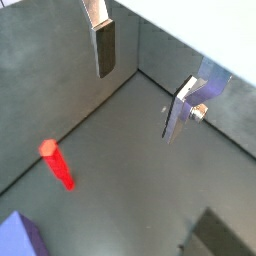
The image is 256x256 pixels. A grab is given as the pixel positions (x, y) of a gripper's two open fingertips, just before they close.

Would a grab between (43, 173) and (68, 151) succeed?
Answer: Yes

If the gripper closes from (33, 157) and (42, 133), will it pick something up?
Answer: No

